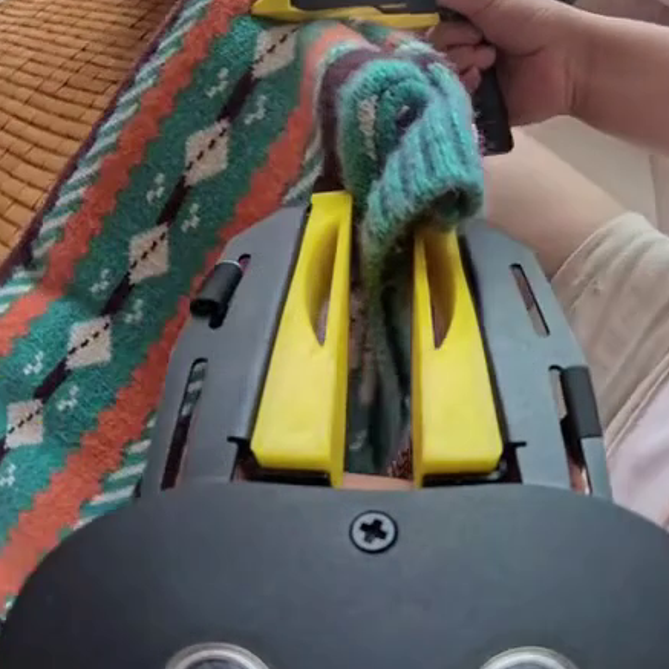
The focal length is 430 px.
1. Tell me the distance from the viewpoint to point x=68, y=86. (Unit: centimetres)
approx. 47.8 centimetres
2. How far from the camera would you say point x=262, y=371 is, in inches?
approx. 3.1 inches
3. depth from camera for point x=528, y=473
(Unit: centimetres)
approx. 6.5 centimetres
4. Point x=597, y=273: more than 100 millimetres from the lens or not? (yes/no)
yes
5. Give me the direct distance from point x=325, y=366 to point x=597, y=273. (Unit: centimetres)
approx. 24.7 centimetres
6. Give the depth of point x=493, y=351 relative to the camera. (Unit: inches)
approx. 3.1 inches
